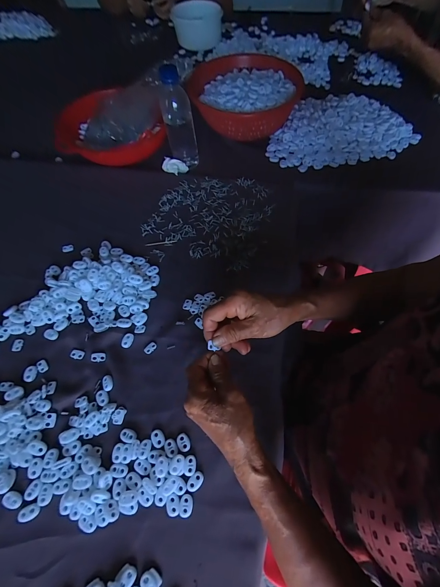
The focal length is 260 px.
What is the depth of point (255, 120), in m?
0.569
